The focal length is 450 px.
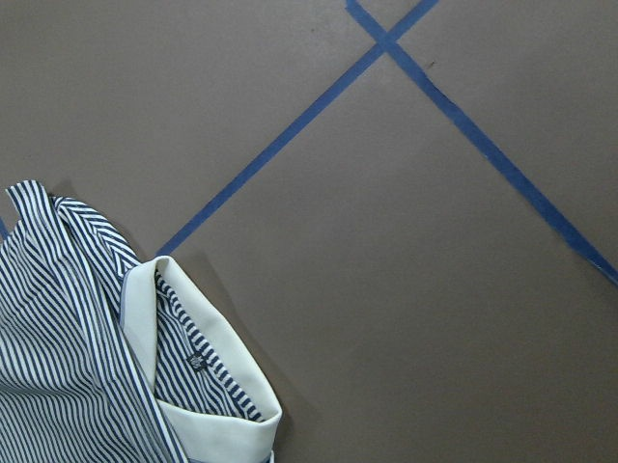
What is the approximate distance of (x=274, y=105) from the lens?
36.0 cm

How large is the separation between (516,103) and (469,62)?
0.143ft

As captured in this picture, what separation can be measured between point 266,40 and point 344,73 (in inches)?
3.05

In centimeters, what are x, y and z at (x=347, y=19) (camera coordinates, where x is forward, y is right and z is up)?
(34.4, 2.8, 16.3)

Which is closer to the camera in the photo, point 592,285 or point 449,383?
point 592,285

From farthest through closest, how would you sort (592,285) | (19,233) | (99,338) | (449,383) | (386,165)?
(19,233) > (99,338) > (386,165) > (449,383) > (592,285)

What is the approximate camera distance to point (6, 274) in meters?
0.443

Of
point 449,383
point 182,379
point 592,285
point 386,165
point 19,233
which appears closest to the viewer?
point 592,285

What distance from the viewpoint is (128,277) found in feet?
1.242

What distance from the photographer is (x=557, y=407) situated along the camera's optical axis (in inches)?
10.68

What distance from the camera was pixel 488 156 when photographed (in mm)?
298

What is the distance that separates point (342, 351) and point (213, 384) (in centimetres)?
10.6

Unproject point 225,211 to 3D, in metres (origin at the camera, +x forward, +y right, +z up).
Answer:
(0.367, -0.070, 0.015)

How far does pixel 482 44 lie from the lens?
307 mm

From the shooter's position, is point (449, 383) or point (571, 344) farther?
point (449, 383)

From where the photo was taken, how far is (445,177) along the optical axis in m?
0.307

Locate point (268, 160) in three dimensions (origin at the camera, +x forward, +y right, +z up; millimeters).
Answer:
(357, -33, 56)

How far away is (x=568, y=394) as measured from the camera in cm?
27.0

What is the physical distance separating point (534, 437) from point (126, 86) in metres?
0.432

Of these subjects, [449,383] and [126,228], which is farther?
[126,228]

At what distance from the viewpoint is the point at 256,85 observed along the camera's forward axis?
368 mm

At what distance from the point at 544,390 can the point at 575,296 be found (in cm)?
6.1

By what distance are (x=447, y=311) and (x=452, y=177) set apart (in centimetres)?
9.1
